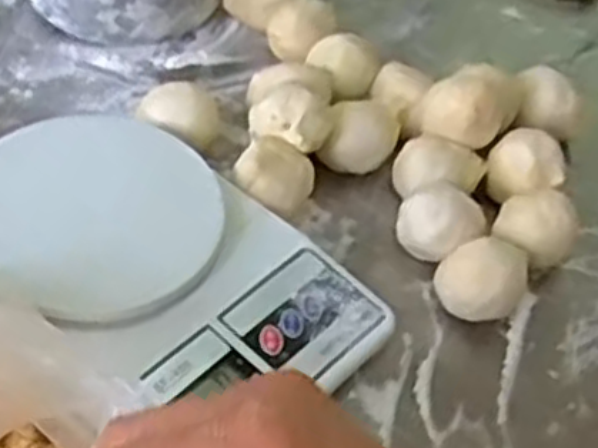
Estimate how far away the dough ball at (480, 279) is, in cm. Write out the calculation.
Edges: (432, 280), (528, 280)
Actual span ~ 5.0 cm
Span in pixels = 528 - 432 = 96 px
Focal length ~ 940 px
Depth = focal length * actual span / span in pixels = 940 * 5.0 / 96 = 49.0 cm
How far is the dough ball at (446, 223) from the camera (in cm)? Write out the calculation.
Edges: (400, 246), (474, 200)
Actual span ~ 4.8 cm
Span in pixels = sqrt((474 - 400)**2 + (246 - 200)**2) = 87 px
Depth = focal length * actual span / span in pixels = 940 * 4.8 / 87 = 51.9 cm
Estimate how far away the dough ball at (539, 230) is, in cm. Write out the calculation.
Edges: (491, 230), (578, 230)
Actual span ~ 4.8 cm
Span in pixels = 578 - 491 = 87 px
Depth = focal length * actual span / span in pixels = 940 * 4.8 / 87 = 51.9 cm
